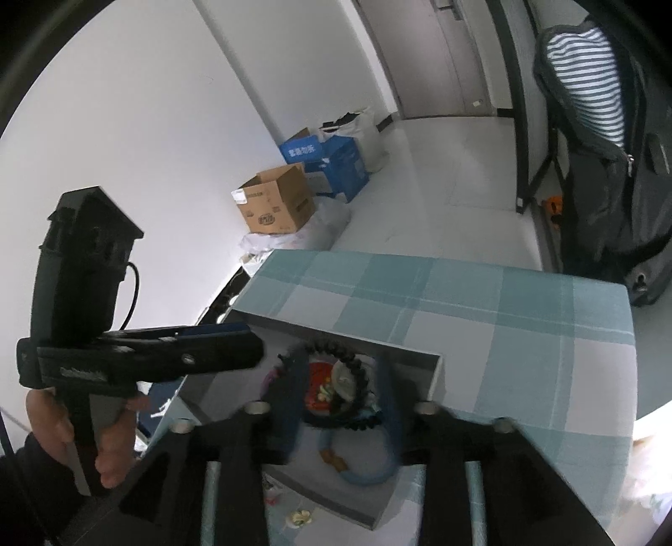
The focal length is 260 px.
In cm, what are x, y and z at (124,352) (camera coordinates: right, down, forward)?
(-8.4, 2.3, 7.0)

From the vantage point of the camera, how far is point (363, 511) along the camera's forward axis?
0.409 feet

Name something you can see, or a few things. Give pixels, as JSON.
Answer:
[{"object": "black bracelet", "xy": [357, 378]}]

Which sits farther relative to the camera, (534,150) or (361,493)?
(534,150)

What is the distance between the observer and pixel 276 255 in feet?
1.159

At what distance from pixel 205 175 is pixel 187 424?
1.065m

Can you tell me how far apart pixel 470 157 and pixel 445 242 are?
0.726 metres

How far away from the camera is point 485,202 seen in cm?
88.2

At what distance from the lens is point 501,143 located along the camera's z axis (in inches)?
45.56

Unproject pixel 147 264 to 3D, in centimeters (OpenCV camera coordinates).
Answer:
(-72.7, -9.8, 75.6)

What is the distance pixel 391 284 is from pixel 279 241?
2.510 feet

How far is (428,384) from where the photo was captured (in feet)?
0.478

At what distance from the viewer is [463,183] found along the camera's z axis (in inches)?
39.89

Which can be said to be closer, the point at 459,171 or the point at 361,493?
the point at 361,493

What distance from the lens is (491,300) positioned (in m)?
0.196

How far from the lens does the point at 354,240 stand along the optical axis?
1.011m

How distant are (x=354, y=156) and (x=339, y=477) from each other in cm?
129.8

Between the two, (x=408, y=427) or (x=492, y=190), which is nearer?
(x=408, y=427)
